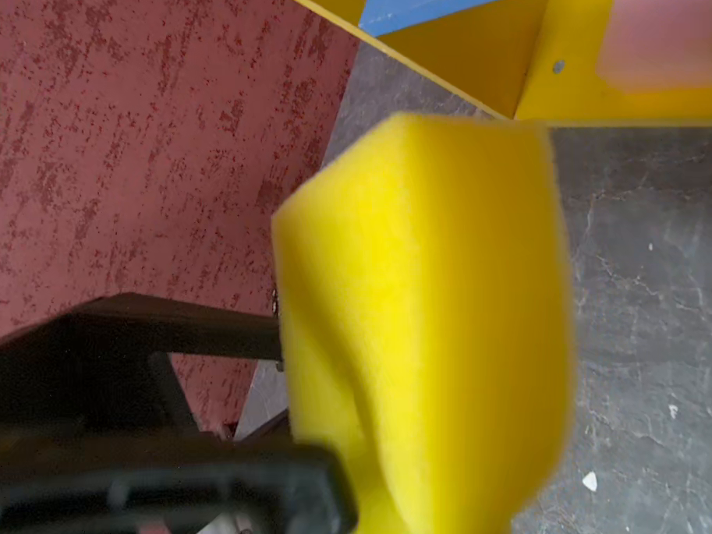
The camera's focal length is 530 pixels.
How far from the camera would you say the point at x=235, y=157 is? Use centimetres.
72.0
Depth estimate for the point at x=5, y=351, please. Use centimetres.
13.3
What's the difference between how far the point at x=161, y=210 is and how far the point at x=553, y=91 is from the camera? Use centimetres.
36.3
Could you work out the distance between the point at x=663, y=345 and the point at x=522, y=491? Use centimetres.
21.3
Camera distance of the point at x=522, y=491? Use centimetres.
7.6
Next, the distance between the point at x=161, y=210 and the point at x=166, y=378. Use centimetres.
58.1
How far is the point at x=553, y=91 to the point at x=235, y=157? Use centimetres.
47.8
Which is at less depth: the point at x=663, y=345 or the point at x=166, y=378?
point at x=166, y=378
